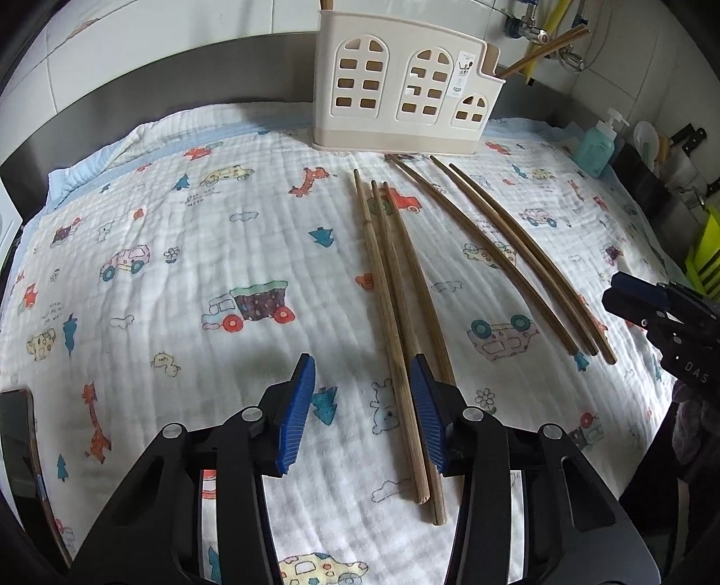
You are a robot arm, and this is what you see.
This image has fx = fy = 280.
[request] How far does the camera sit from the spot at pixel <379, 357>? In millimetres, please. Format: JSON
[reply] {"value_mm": 141}
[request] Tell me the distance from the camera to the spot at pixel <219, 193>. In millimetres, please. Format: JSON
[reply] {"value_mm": 194}
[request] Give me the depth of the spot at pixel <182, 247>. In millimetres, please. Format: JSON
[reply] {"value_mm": 162}
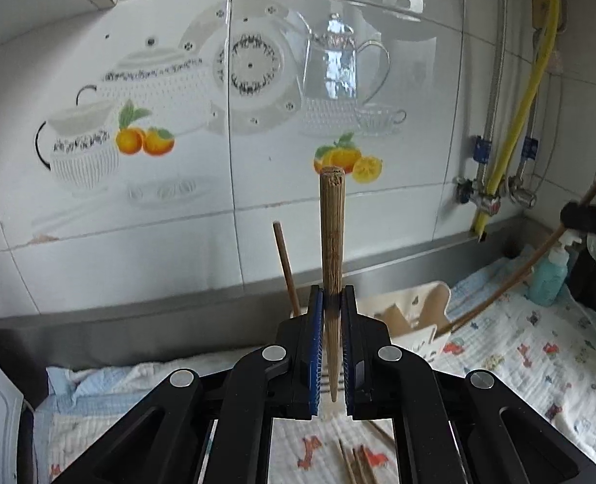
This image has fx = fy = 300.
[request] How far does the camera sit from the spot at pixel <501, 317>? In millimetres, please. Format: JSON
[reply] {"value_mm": 452}
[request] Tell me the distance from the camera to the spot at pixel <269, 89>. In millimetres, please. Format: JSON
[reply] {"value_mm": 288}
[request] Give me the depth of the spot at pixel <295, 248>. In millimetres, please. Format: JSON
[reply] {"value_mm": 401}
